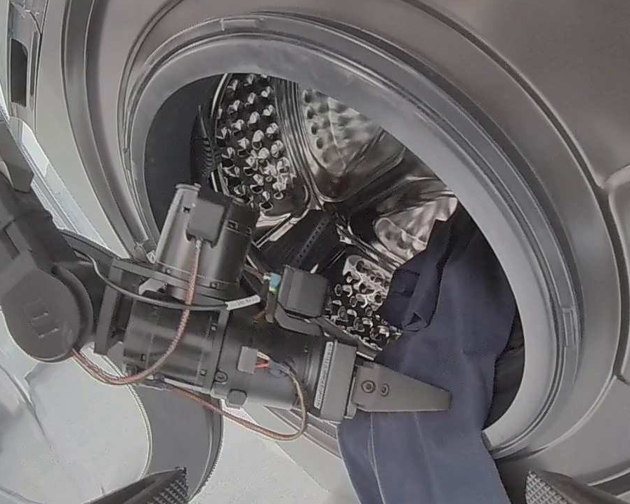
Q1. Which one is more distant from the lens: the spot at (462,167) or the spot at (115,108)? Answer in a sentence.
A1. For the spot at (462,167) versus the spot at (115,108), the deeper object is the spot at (115,108).

Q2. Any idea how far the spot at (581,302) is from the spot at (589,378) (inches)? Answer in a sentence.
A2. The vector from the spot at (581,302) to the spot at (589,378) has a length of 1.7 inches.

Q3. I want to know how far the spot at (501,84) is from the camera. Use inches. Tell me briefly.
A3. The depth of the spot at (501,84) is 3.6 inches.

